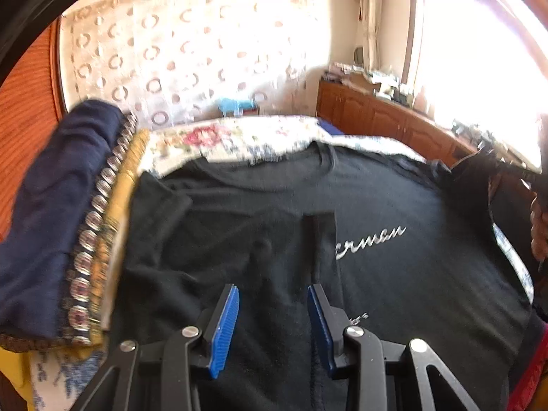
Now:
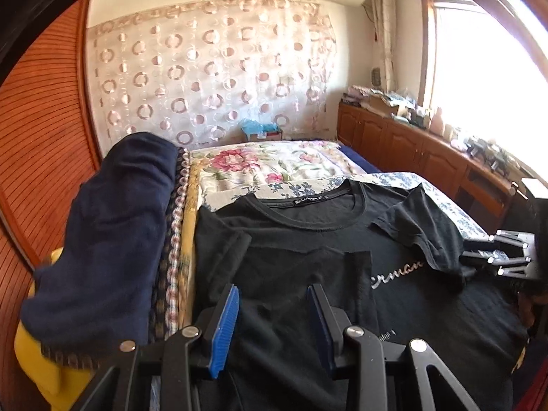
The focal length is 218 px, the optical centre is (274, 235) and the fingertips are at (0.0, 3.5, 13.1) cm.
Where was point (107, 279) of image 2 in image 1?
[30, 251]
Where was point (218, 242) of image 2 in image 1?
[152, 207]
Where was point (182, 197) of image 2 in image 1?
[116, 159]
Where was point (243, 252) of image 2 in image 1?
[178, 215]
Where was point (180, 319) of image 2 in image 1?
[95, 292]
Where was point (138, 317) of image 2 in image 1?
[47, 290]
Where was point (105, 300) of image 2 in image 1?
[23, 273]
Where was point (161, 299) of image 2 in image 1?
[70, 267]
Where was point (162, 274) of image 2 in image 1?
[77, 240]
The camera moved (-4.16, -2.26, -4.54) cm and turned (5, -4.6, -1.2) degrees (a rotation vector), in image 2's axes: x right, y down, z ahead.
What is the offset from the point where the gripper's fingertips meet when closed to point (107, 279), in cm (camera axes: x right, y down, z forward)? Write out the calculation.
In image 1: (30, 251)
Lens distortion: too large to triangulate
Depth by eye ≈ 14.6 cm
Right of the camera ≈ -14.5 cm
Down from the camera ≈ 3.9 cm
From the fingertips = (right, down, depth) - fingertips = (-14.5, 3.9, 14.6) - (0.0, 3.5, 13.1) = (-14.5, 0.4, 1.5) cm
Between the fingers? no
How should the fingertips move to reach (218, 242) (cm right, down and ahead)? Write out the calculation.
In image 1: (152, 207)
Lens distortion: too large to triangulate
Depth by eye ≈ 25.6 cm
Right of the camera = (x - centre x) · depth / focal length = (218 - 274) · 25.6 / 218 = -6.6 cm
Down from the camera = (y - centre y) · depth / focal length = (242 - 235) · 25.6 / 218 = 0.8 cm
From the fingertips = (right, down, depth) - fingertips = (-6.6, 0.8, 25.6) - (0.0, 3.5, 13.1) = (-6.6, -2.7, 12.5) cm
Between the fingers? no
